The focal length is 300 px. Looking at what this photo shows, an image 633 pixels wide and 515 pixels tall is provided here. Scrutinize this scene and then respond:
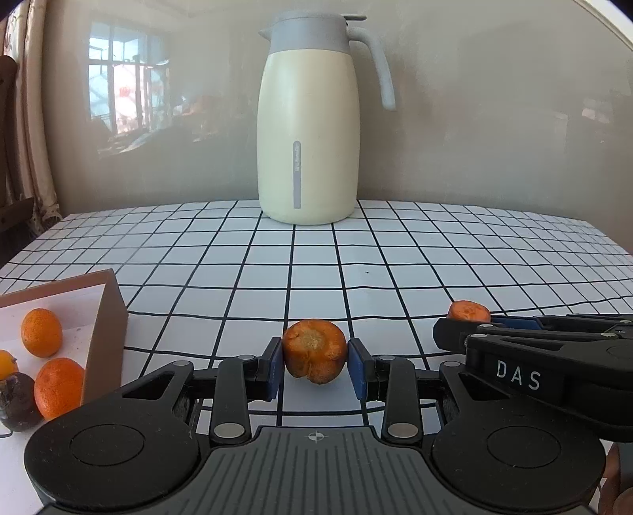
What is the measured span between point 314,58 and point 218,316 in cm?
28.1

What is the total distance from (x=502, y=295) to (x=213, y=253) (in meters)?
0.29

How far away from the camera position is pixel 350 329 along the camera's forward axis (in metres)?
0.21

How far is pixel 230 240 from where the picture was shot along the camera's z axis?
1.073ft

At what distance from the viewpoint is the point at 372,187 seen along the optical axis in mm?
469

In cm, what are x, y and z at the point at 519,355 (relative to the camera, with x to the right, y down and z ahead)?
(6.3, 2.5, 7.3)

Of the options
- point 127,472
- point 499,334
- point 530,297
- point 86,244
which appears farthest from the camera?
point 86,244

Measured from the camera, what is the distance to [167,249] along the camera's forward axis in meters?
0.31

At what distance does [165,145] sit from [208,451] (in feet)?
1.66

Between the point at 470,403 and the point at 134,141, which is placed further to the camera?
the point at 134,141

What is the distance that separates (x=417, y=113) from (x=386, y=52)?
4.44 inches

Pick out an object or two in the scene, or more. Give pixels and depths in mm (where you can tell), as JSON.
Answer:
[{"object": "cardboard box", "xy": [105, 317], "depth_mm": 152}, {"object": "tall cream thermos jug", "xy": [309, 131], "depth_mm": 300}, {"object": "orange carrot chunk", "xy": [314, 350], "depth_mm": 137}, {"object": "dark purple fruit", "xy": [17, 400]}]

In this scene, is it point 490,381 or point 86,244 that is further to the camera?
point 86,244

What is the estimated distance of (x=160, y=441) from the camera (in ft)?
0.17

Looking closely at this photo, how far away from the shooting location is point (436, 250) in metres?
0.32

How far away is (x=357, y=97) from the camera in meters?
0.31

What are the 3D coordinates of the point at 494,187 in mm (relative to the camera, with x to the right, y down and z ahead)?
(331, -161, 463)

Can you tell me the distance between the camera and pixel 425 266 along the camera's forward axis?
0.939ft
